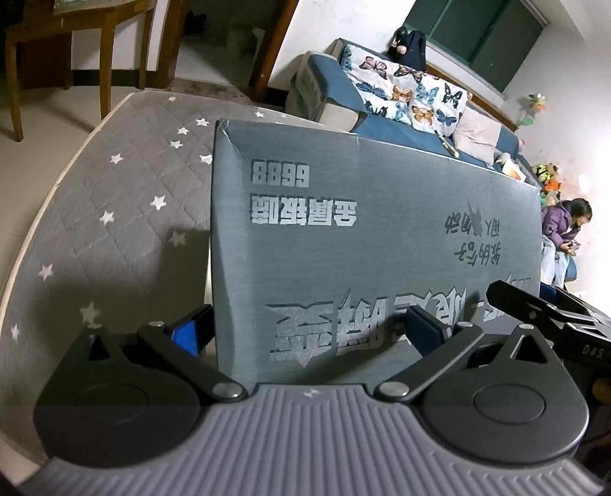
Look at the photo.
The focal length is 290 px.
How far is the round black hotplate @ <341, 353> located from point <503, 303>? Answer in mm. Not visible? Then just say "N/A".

N/A

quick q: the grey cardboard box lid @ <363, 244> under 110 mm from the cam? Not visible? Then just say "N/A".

no

